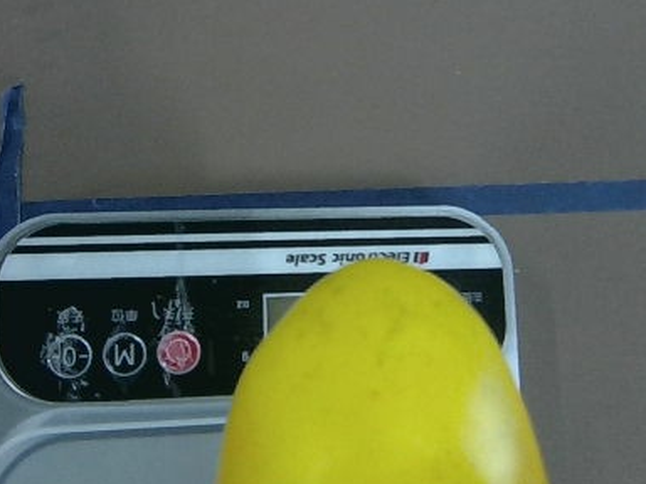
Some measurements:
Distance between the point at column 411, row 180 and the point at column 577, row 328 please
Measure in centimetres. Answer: 6.9 centimetres
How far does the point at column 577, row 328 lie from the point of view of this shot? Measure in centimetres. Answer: 24.6 centimetres
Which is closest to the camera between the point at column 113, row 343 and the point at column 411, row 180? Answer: The point at column 113, row 343
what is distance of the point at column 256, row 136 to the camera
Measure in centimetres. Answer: 23.7 centimetres
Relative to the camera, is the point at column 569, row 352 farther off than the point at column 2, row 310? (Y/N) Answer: Y
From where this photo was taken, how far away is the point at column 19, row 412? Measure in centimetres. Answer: 20.7 centimetres
